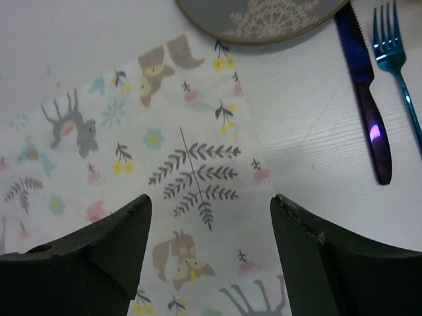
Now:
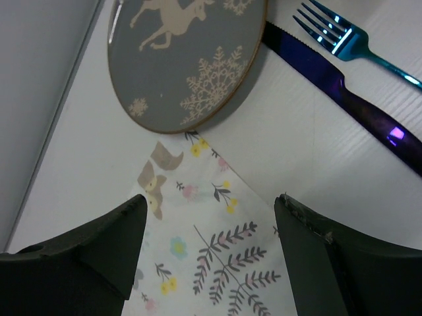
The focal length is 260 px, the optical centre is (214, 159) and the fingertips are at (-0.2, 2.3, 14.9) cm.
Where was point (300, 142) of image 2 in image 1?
[312, 107]
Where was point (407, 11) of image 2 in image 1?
out of view
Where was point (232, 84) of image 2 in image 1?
[292, 29]
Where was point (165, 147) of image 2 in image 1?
[189, 45]
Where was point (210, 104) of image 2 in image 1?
[262, 33]
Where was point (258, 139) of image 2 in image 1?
[281, 87]
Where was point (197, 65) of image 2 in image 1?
out of view
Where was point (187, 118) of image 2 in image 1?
[232, 32]
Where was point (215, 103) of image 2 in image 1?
[268, 35]
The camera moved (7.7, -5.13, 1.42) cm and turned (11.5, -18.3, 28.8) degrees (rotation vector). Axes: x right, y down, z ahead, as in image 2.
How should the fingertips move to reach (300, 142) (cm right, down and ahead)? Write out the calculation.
Same point in image 1: (312, 107)
Lens distortion: small
Corrected for the turn = (312, 107) rotated by (-11.5, 18.3, -28.8) degrees = (381, 86)
Disparity in x = 381 - 300 = 81 px
Pixels from centre = 381 - 214 = 167 px
Depth = (focal length × move right - pixels from centre × move ahead) / disparity = (260 × 7.7 - 167 × 1.42) / 81 = (2002 - 237.14) / 81 = 1764.86 / 81 = 21.8 cm
Right of the camera = (x - centre x) × depth / focal length = (300 - 214) × 21.8 / 260 = 7.2 cm
Down from the camera = (y - centre y) × depth / focal length = (142 - 159) × 21.8 / 260 = -1.4 cm
Offset = (right, down, depth) - fingertips = (7.2, -1.4, 21.8) - (-0.2, 2.3, 14.9) = (7.4, -3.7, 6.9) cm
Between the fingers? no
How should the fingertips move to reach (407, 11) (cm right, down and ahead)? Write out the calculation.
Same point in image 1: out of view, so can't triangulate
Depth ≈ 17.3 cm
Right of the camera ≈ 13.0 cm
Down from the camera ≈ -10.0 cm
Offset = (right, down, depth) - fingertips = (13.0, -10.0, 17.3) - (-0.2, 2.3, 14.9) = (13.2, -12.3, 2.4) cm
Between the fingers? no
